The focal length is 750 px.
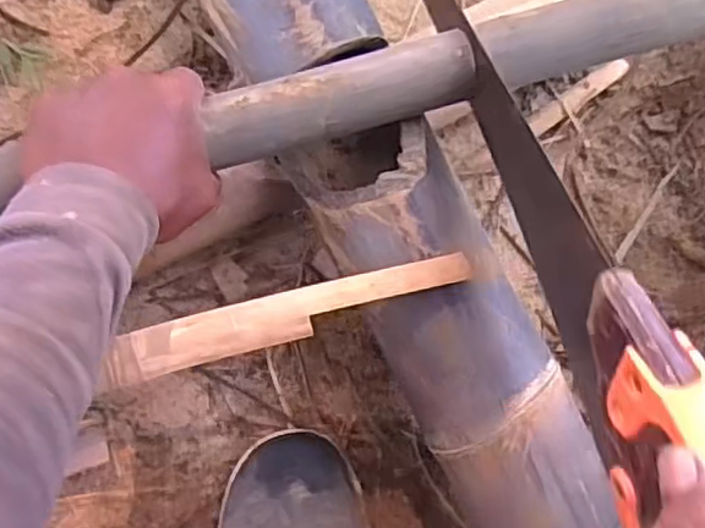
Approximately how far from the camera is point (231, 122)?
1.433 ft

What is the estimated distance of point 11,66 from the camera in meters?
0.590

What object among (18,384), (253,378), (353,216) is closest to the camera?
(18,384)

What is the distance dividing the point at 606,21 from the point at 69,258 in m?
0.342

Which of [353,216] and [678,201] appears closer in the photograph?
[353,216]

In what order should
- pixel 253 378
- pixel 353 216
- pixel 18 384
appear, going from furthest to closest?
pixel 253 378, pixel 353 216, pixel 18 384

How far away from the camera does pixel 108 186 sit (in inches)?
14.48

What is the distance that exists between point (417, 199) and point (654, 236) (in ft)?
0.929

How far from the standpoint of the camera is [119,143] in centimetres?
39.1

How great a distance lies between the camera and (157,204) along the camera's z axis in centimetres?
38.5

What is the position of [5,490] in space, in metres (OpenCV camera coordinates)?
(-0.121, 0.079, 0.246)

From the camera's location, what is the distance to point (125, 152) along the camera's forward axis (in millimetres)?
390

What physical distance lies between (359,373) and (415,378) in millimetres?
109

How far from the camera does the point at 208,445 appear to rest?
1.813ft

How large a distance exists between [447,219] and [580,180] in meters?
0.225

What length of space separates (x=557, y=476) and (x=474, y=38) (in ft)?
0.885

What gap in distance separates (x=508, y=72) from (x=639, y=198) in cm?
28.0

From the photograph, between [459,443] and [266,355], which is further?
[266,355]

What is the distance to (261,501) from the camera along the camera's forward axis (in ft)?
1.684

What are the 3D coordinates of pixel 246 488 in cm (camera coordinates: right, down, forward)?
(-7.7, 16.3, 52.2)

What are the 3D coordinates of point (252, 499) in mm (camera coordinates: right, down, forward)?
(-72, 169, 517)

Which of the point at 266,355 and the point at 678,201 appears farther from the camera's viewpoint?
the point at 678,201

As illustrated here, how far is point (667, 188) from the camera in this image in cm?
66.3
